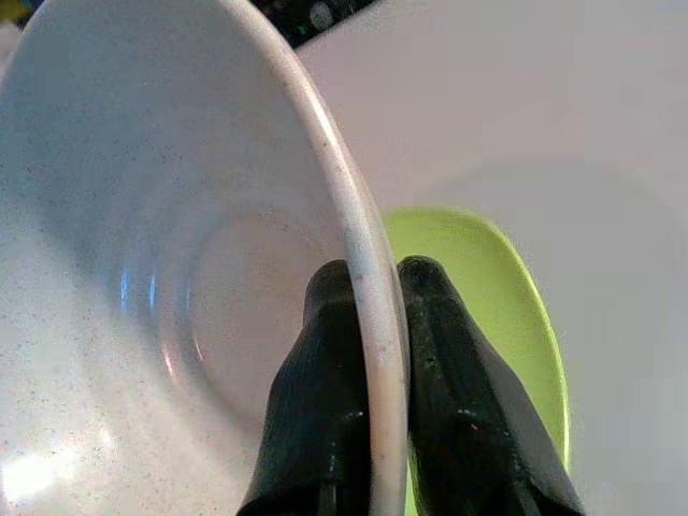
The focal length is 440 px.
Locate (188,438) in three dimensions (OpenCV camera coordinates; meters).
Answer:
(-0.053, 0.062, 0.143)

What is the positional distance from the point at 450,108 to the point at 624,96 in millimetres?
110

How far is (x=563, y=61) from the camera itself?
0.288 m

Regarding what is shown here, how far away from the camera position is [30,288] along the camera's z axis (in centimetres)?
14.4

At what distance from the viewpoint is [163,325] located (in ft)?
0.492

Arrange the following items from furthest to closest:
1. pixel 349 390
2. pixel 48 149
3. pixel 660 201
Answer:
pixel 660 201 > pixel 48 149 > pixel 349 390

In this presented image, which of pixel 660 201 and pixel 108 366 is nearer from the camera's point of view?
pixel 108 366

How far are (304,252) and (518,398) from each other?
7.3 centimetres

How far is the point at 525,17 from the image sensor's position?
1.143ft

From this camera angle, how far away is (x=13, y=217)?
136mm

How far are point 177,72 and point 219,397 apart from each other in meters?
0.100

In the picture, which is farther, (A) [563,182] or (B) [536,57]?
(B) [536,57]

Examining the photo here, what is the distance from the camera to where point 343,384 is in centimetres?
6.1

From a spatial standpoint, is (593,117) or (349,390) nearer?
(349,390)

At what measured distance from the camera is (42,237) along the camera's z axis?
141mm

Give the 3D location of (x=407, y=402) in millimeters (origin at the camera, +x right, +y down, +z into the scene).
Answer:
(9, 21, 62)

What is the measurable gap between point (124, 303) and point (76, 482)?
0.059 metres

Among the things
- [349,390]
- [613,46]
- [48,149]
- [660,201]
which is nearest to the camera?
[349,390]

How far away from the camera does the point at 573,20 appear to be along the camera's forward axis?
0.313 metres

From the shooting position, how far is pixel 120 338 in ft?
0.494

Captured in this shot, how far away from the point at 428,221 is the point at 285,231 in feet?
0.453

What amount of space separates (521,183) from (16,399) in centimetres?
24.2

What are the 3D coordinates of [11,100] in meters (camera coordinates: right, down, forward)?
(-0.093, -0.042, 0.119)
